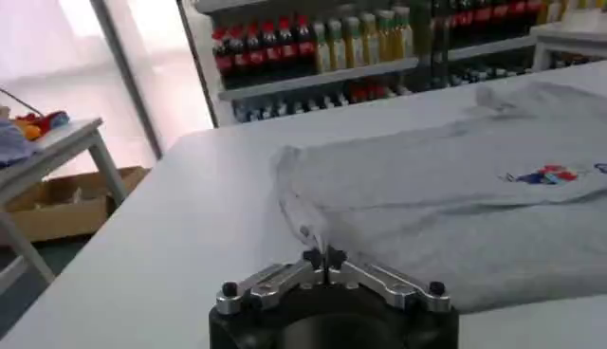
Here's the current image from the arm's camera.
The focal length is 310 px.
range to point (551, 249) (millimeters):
248
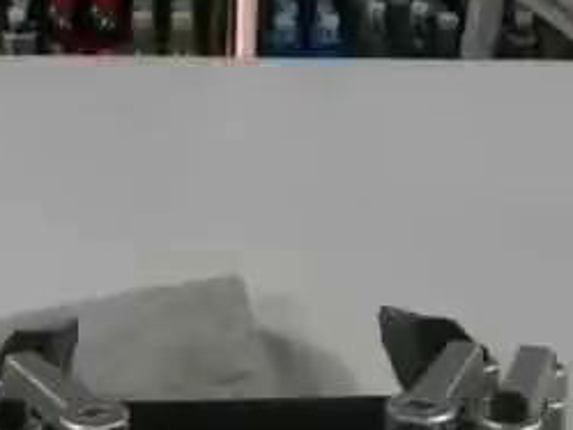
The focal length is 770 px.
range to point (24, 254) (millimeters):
365
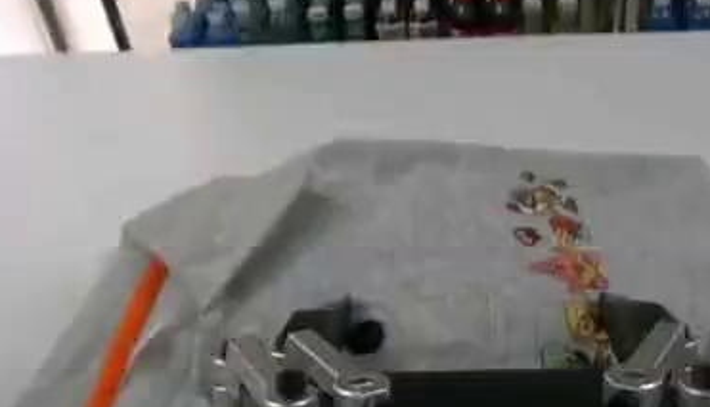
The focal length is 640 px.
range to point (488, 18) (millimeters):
1223
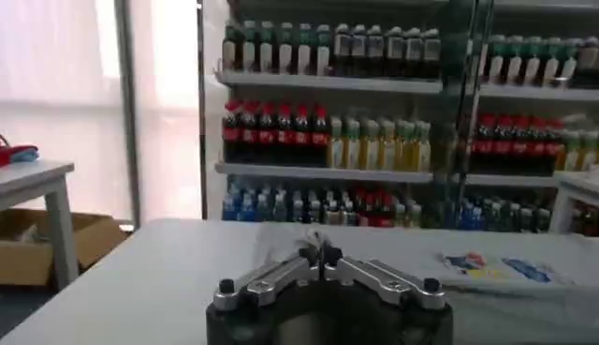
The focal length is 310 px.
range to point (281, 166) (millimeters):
1243
